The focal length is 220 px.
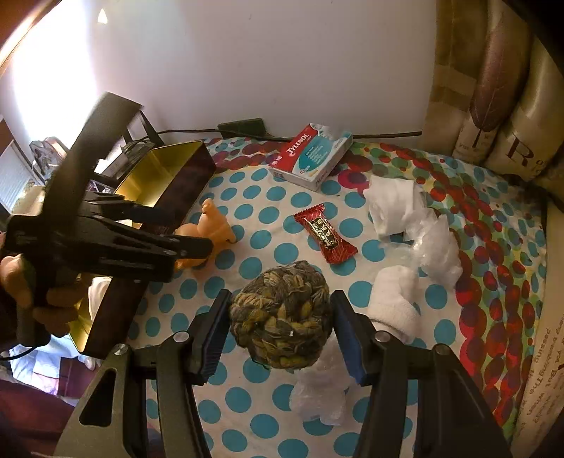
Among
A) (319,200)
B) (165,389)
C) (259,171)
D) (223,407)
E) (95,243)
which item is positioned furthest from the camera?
(259,171)

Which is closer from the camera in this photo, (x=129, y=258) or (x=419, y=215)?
(x=129, y=258)

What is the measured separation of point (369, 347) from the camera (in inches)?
2.72

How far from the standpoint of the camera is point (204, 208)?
19.9cm

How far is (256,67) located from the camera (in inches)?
9.82

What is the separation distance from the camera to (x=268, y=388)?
0.147 m

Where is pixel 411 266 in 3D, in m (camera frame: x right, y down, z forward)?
(0.102, 0.021, 0.146)

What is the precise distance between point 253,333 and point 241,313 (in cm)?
1.0

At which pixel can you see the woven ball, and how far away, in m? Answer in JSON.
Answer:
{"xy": [280, 317], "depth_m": 0.090}

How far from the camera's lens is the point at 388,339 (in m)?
0.071

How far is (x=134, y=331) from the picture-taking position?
0.654ft

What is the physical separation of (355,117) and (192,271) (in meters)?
0.302

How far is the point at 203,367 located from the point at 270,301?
4.2 cm

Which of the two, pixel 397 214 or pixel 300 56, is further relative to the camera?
pixel 300 56

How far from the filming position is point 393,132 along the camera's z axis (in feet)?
0.841

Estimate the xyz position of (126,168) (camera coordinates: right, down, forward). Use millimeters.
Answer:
(-347, -159, 376)

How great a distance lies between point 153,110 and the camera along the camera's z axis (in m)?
0.372

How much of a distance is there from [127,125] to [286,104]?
0.894ft
